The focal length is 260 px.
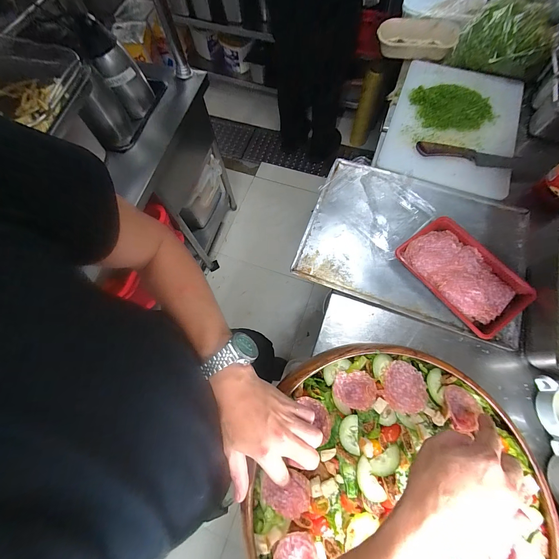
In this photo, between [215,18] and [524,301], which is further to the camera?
[215,18]

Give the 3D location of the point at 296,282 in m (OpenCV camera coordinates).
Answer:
(0.097, 0.015, 1.549)

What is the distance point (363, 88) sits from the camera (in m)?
1.71

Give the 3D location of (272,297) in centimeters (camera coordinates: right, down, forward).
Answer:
(-4.2, 10.6, 154.7)

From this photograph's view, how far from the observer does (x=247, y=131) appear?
1.95 meters

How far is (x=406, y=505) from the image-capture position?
25.0cm

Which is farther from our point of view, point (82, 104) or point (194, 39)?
point (194, 39)

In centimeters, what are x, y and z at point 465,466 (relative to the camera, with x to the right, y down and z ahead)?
(17.5, 17.7, 25.0)

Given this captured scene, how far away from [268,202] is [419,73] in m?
1.09

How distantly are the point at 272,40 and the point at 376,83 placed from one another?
0.73m

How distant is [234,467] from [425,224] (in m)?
0.57

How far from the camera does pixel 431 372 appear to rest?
37.9 centimetres

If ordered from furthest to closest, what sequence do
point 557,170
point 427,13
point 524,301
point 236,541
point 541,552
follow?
point 236,541, point 427,13, point 557,170, point 524,301, point 541,552

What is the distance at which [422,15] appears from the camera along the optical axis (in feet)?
2.67

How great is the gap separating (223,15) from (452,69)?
5.132 ft

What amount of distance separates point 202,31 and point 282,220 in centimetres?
137.1

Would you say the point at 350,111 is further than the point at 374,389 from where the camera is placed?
Yes

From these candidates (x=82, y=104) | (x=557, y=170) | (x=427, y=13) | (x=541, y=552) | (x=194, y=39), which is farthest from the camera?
(x=194, y=39)

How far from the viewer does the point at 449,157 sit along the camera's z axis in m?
0.65

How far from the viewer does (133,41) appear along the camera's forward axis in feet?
6.00

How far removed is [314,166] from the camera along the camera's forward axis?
1813 mm

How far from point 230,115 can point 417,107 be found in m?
1.80

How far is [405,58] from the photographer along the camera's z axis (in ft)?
2.64
